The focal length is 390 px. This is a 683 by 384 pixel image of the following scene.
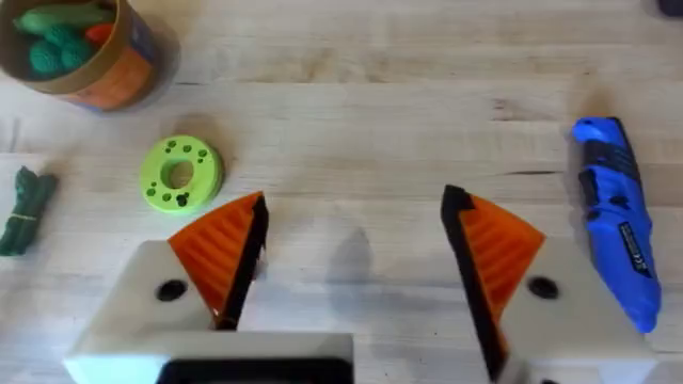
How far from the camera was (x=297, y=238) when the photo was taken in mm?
423

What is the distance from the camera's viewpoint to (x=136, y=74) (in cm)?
43.6

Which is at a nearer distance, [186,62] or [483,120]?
[483,120]

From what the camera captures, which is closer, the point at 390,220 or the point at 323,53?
the point at 390,220

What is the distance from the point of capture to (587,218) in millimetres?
389

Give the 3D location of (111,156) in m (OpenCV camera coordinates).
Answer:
(-0.277, -0.035, 0.461)

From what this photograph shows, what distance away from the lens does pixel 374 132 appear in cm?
44.4

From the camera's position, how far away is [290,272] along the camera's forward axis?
41.6 centimetres

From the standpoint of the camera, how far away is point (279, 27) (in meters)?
0.484

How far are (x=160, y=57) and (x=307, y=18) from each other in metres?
0.187

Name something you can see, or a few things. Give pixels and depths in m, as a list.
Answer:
- blue pen-shaped screwdriver (619, 218): 0.367 m

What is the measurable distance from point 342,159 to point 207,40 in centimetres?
23.2

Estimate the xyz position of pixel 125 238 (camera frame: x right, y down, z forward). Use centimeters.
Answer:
(-24.7, 5.8, 43.7)

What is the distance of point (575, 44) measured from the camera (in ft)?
1.475

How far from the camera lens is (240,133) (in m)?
0.456

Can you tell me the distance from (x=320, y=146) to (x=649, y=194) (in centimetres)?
35.1

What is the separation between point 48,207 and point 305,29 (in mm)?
368
